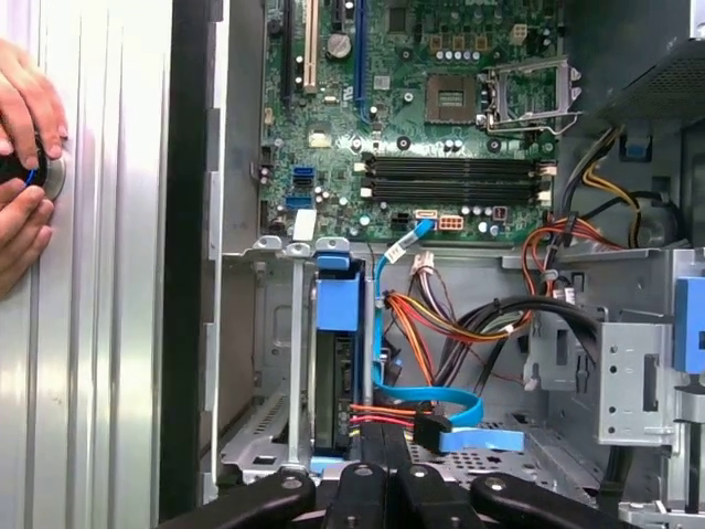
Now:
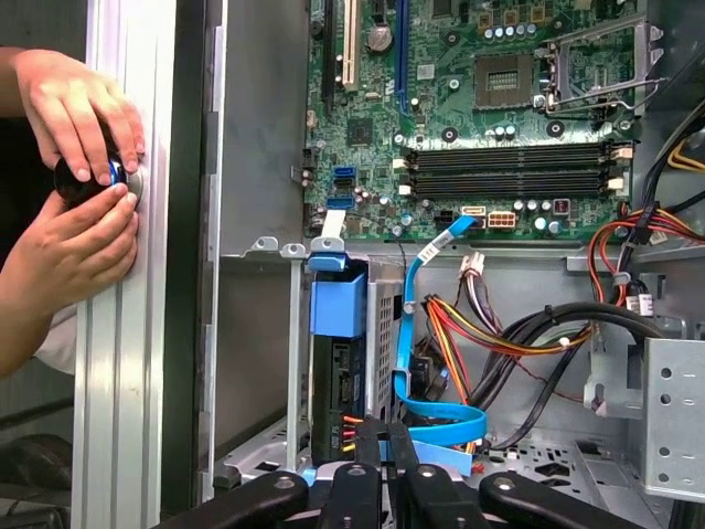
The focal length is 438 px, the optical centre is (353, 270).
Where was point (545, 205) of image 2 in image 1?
[487, 212]
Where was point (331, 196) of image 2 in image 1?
[289, 194]
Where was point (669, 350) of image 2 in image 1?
[616, 331]
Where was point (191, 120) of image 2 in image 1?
[192, 115]
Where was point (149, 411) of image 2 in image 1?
[75, 422]
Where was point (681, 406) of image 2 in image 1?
[624, 374]
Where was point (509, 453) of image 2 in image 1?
hidden
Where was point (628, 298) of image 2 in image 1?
[554, 291]
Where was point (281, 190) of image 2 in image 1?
[243, 187]
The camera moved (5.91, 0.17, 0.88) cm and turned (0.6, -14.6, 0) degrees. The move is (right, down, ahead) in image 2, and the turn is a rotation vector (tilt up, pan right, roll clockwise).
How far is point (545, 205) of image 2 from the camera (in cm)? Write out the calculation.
Same point in image 1: (487, 212)
Lens distortion: small
Without the rotation = (487, 212) rotated by (-0.6, 14.6, 0) degrees = (622, 210)
Parallax in x = 622 - 545 = 77 px
Pixels from centre = 622 - 353 = 269 px
Depth = (focal length * move right - pixels from centre * move ahead) / parallax = (438 * 5.91 - 269 * 0.88) / 77 = (2588.58 - 236.72) / 77 = 2351.86 / 77 = 30.5 cm
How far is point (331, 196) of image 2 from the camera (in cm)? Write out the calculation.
Same point in image 1: (289, 194)
Lens distortion: small
Without the rotation = (289, 194) rotated by (-0.6, 14.6, 0) degrees = (401, 199)
Parallax in x = 401 - 331 = 70 px
Pixels from centre = 401 - 353 = 48 px
Depth = (focal length * move right - pixels from centre * move ahead) / parallax = (438 * 5.91 - 48 * 0.88) / 70 = (2588.58 - 42.24) / 70 = 2546.34 / 70 = 36.4 cm
